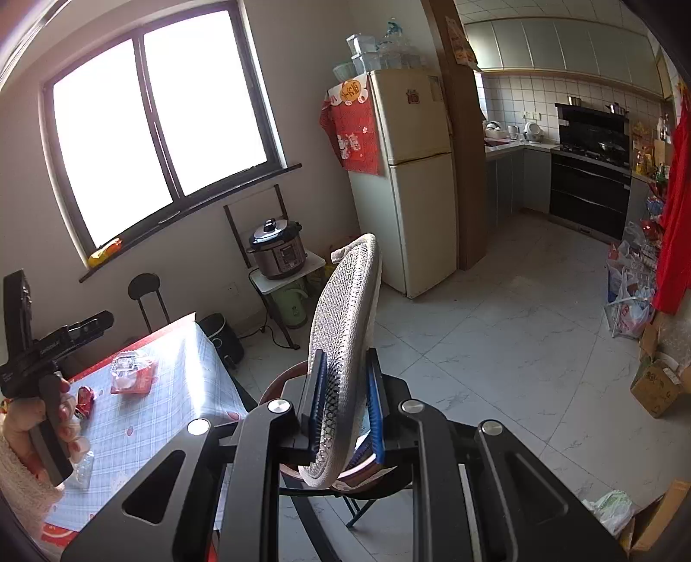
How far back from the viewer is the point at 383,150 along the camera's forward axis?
1.200 meters

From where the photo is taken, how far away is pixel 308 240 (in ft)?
5.859

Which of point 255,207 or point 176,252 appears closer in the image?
point 176,252

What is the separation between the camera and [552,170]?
1.835 meters

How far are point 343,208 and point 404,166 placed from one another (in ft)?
2.227

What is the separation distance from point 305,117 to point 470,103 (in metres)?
1.043

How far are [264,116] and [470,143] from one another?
132.3 centimetres

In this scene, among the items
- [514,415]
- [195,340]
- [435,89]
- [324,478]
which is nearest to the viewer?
[324,478]

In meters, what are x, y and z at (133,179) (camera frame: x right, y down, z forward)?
(-1.259, -0.648, 1.116)

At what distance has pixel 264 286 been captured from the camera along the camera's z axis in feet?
4.506

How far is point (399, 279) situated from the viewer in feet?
5.443

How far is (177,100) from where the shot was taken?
105.9 cm

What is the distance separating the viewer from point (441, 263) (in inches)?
65.53

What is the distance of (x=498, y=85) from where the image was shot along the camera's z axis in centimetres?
213.0

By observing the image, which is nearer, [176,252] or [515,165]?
[176,252]

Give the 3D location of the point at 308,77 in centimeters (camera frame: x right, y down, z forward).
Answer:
(-22.8, -132.6, 127.9)

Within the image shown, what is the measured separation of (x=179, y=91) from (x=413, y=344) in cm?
205.4
